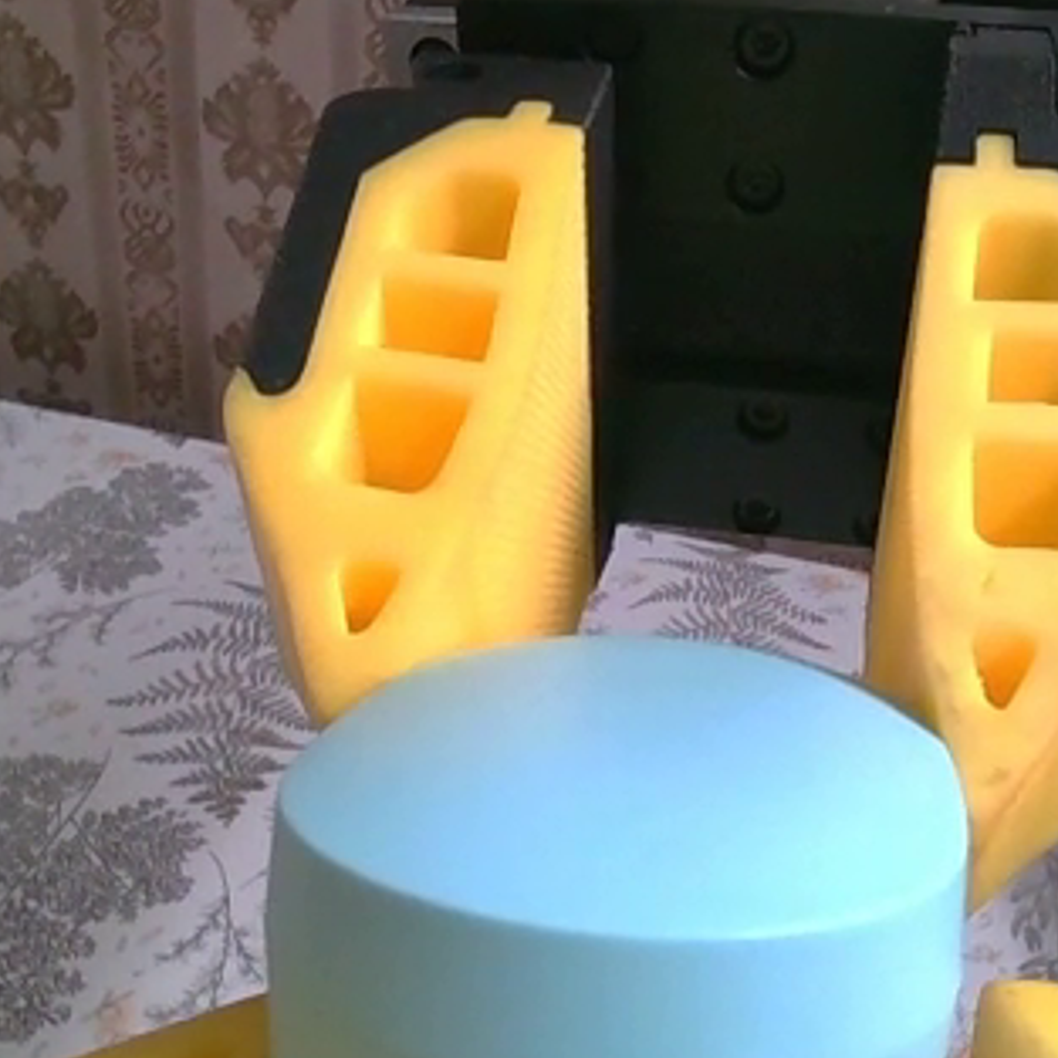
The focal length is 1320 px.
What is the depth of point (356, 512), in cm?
10.3
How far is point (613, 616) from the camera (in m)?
0.641
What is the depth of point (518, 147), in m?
0.121
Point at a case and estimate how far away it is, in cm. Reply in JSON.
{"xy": [616, 1019], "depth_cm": 5.7}
